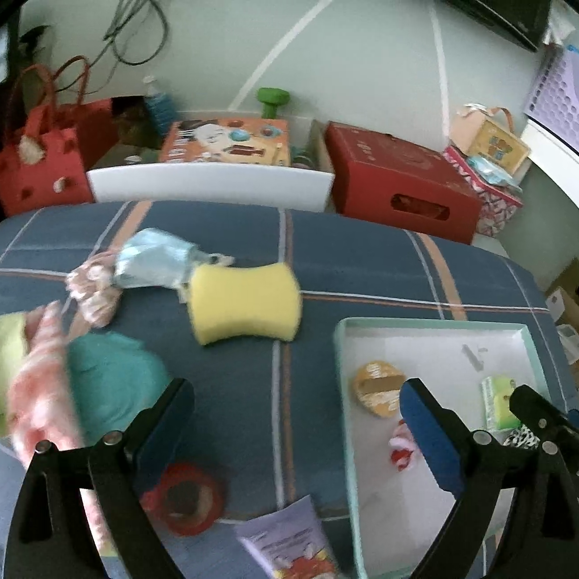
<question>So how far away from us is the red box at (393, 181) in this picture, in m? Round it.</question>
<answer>0.44 metres</answer>
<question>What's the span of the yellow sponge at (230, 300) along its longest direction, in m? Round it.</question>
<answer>0.10 metres</answer>
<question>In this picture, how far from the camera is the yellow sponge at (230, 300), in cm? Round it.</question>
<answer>23 centimetres</answer>
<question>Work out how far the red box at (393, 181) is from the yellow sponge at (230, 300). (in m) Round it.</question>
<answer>0.38 metres</answer>
